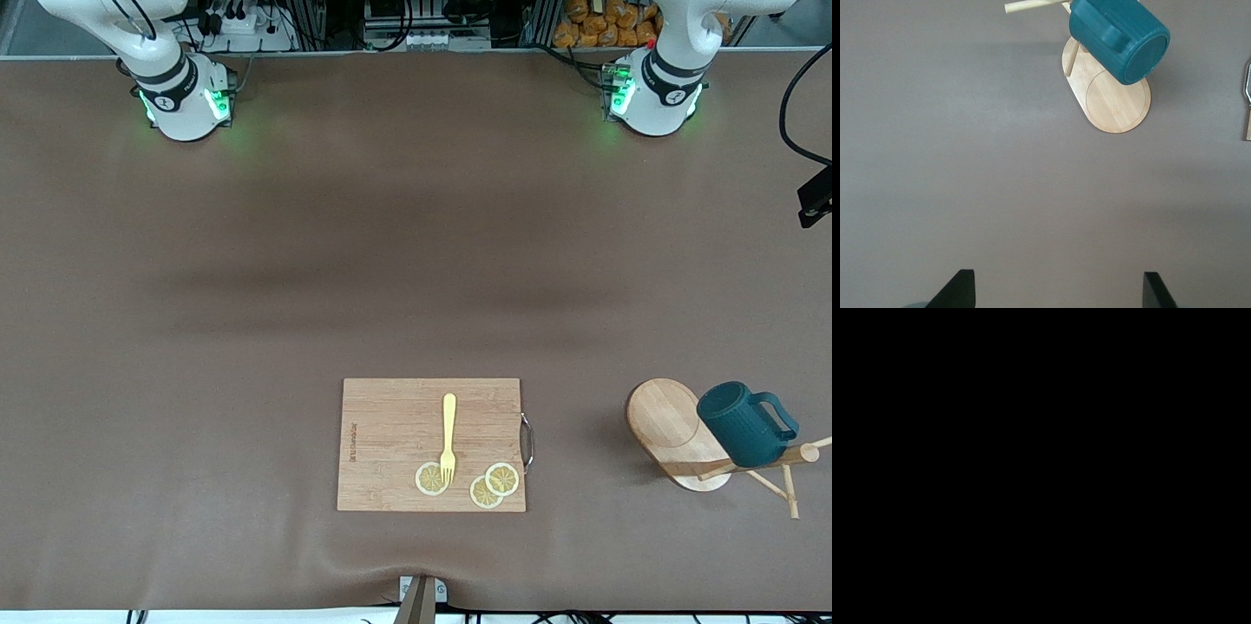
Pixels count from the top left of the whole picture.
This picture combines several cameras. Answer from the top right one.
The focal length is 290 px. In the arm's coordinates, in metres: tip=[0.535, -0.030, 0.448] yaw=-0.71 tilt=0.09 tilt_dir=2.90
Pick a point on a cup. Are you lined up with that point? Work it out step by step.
Cup: pixel (1124, 37)
Spot straight below the gripper: (1090, 181)
Offset right in the image ≈ 0.049 m
Offset up in the image ≈ 0.191 m
Image right, in the arm's axes = (cos(yaw), sin(yaw)) = (cos(-0.71), sin(-0.71)) = (0.758, -0.652)
Image up, in the arm's axes = (-sin(yaw), cos(yaw)) = (0.652, 0.758)
Move = offset right * image right + offset up * image up = 0.049 * (0.758, -0.652) + 0.191 * (0.652, 0.758) = (0.162, 0.113) m
Goal = tip + move = (0.535, -0.030) + (0.162, 0.113) = (0.697, 0.083) m
Distance to move = sqrt(0.162^2 + 0.113^2) = 0.198 m
Lined up (within 0.02 m)? 0.198 >= 0.02, so no
